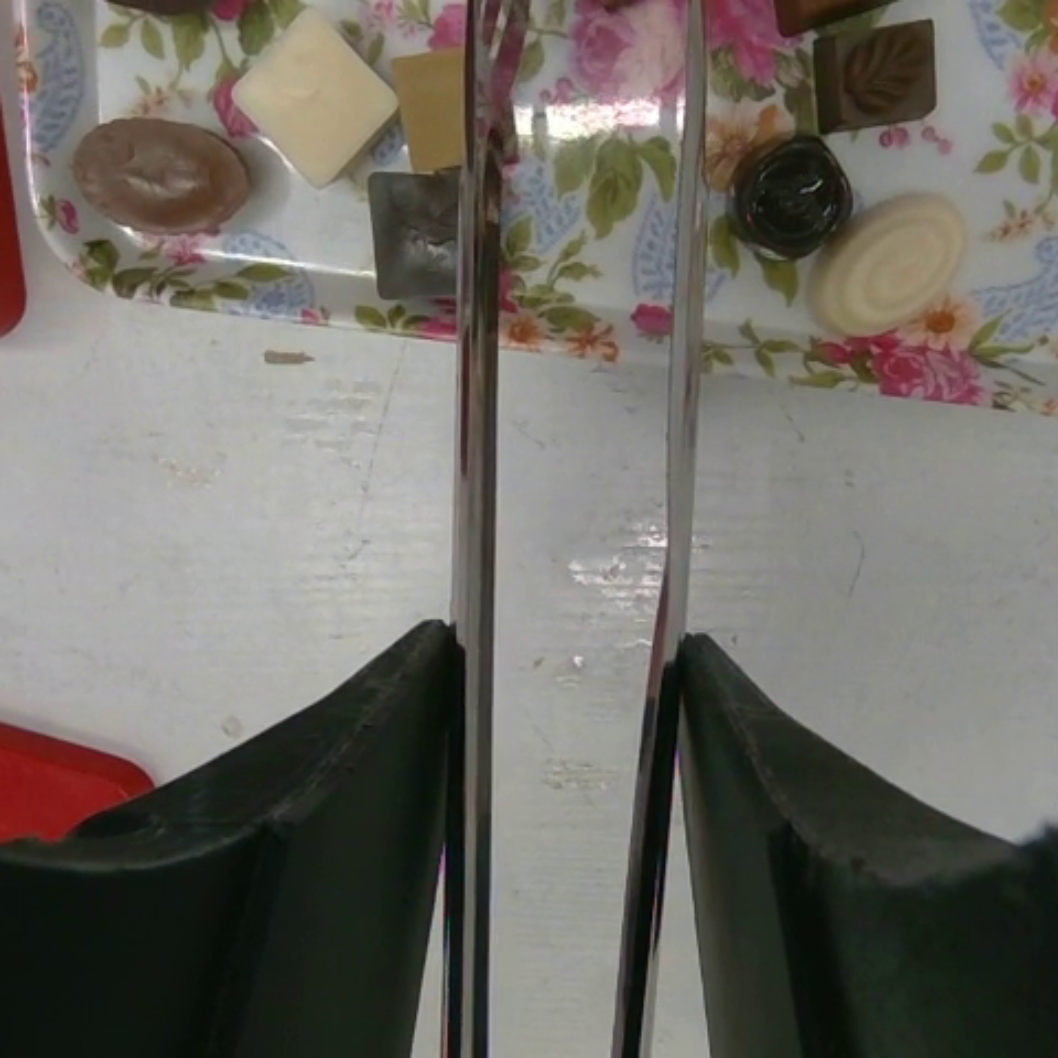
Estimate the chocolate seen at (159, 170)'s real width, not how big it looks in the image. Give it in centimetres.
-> 2.4cm
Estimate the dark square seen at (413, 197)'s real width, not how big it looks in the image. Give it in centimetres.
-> 1.9cm
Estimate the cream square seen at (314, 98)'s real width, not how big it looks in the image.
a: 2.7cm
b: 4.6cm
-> a: 2.7cm
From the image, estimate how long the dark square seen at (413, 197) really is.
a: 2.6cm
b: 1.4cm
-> a: 2.6cm
